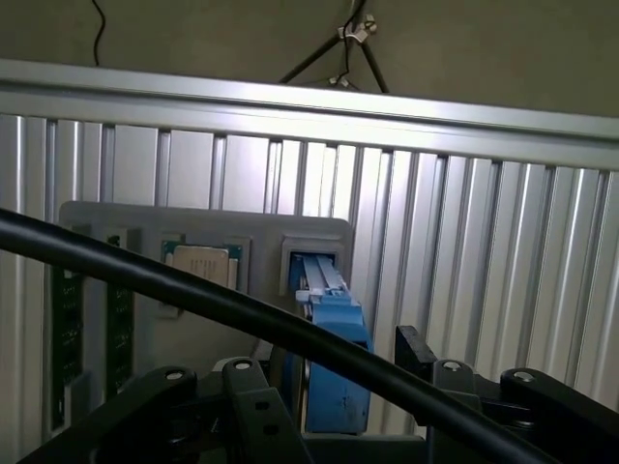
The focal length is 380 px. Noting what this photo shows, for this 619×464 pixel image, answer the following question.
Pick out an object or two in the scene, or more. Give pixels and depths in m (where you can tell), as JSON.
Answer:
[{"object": "black cable", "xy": [146, 280]}, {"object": "blue rail", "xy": [338, 398], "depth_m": 0.118}]

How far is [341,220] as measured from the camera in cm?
27.1

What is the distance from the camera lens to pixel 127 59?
1062mm

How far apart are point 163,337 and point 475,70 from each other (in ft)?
3.808

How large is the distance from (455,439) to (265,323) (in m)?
0.043

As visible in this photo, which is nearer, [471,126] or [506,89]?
[471,126]

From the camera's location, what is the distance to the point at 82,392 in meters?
0.267

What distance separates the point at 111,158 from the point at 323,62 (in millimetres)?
849

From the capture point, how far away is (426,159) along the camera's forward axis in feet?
0.899

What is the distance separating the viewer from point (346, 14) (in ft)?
3.517

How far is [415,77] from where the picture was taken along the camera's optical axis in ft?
3.593

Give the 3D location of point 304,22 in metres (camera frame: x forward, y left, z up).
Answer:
(1.070, 0.014, 0.605)

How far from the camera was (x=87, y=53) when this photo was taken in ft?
3.479

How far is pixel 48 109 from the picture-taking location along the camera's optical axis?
0.264 m

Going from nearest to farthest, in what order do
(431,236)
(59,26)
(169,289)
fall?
(169,289) → (431,236) → (59,26)

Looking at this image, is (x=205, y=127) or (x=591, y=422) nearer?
(x=591, y=422)

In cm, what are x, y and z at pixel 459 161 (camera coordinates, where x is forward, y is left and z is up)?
(27.5, -10.9, 5.4)

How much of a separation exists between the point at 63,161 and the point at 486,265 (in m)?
0.316
